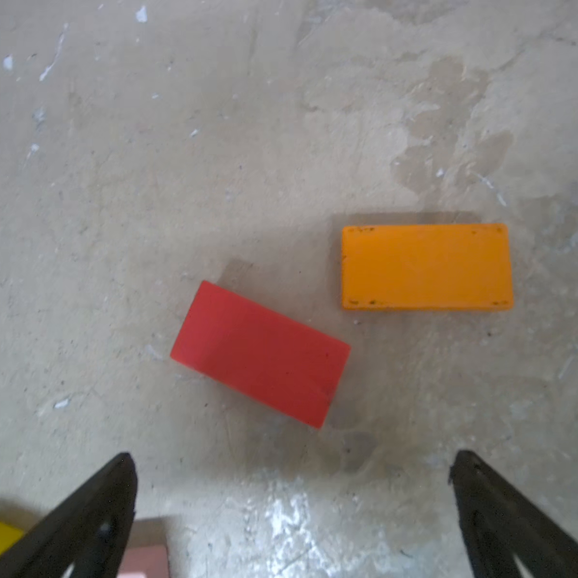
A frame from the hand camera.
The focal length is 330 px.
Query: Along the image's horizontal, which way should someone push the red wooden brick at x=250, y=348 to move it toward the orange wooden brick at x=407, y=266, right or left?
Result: right
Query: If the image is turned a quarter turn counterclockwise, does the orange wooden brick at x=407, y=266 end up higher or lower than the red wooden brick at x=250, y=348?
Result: higher
